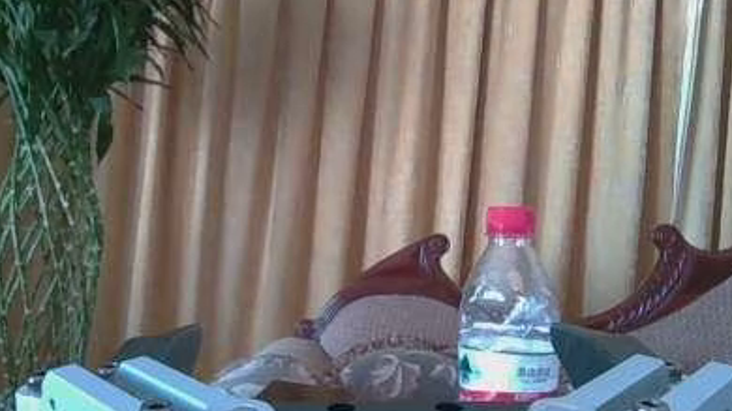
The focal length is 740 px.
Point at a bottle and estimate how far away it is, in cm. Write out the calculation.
Location: (511, 308)
Opposite edges: (460, 304), (556, 304)
Span in the image = 556 − 460 = 96 px
Real span ≈ 6.1 cm
Depth = focal length × real span ÷ span in the image = 740 × 6.1 ÷ 96 = 47.0 cm
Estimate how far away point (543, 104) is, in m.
2.39
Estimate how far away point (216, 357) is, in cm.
250.7
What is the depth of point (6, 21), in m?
1.84
